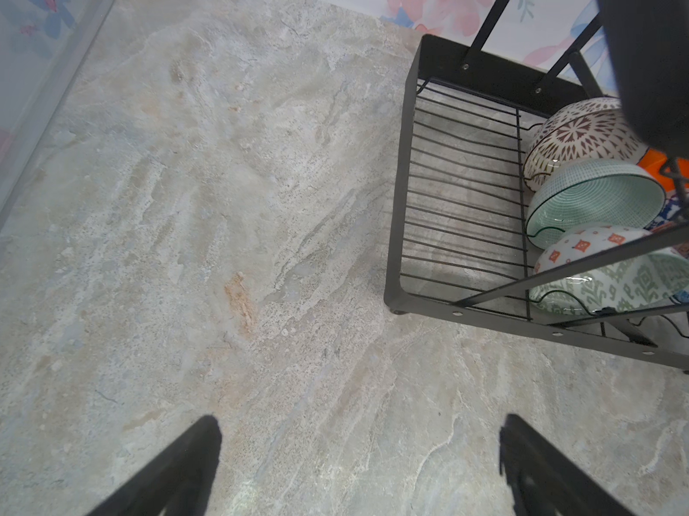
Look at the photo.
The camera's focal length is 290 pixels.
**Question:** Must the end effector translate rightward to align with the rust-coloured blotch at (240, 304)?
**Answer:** no

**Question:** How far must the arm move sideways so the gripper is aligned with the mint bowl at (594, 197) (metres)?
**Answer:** right by 0.255 metres

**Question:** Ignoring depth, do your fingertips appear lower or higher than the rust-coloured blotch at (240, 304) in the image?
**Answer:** lower

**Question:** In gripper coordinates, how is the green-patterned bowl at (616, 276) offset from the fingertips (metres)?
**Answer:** right by 0.268 metres, down by 0.058 metres, forward by 0.199 metres

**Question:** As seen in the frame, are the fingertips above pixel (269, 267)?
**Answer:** no

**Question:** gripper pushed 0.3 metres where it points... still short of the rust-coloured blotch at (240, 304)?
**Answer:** no

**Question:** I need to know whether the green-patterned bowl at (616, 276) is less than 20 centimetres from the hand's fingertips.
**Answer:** no

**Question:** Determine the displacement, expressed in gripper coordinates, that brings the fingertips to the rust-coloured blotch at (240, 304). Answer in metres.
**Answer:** left by 0.107 metres, down by 0.062 metres, forward by 0.162 metres

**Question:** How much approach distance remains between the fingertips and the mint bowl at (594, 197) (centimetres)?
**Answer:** 24.4 centimetres

